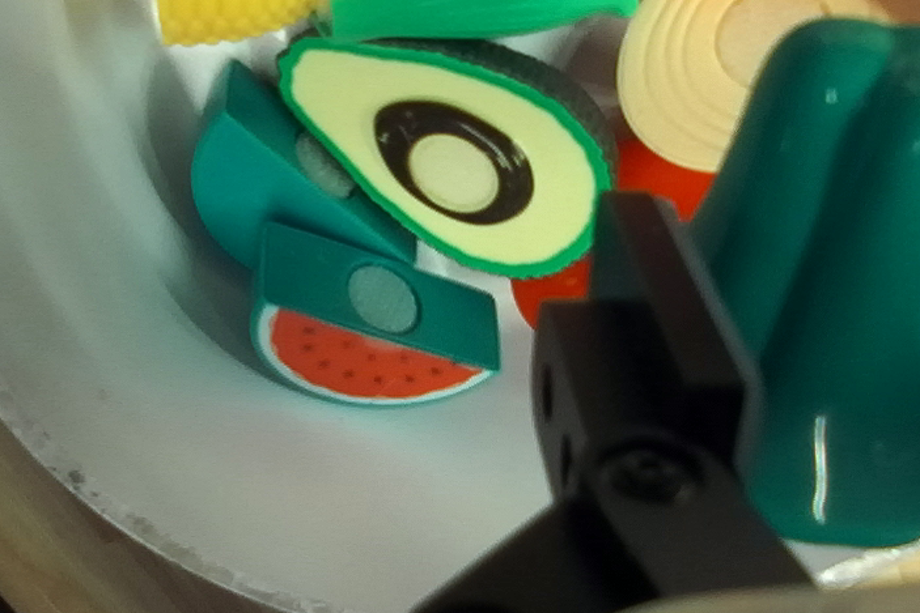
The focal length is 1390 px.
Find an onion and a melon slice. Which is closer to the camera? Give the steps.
Onion: pixel (689, 60), depth ~ 24.0 cm
Melon slice: pixel (359, 364), depth ~ 27.6 cm
Comparison: 24.0 < 27.6
Closer: onion
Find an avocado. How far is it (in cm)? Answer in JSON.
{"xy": [319, 84], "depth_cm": 24.8}
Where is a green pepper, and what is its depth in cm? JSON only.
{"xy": [902, 302], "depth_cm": 14.1}
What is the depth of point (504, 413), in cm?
28.7
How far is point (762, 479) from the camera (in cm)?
15.0
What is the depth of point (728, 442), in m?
0.117
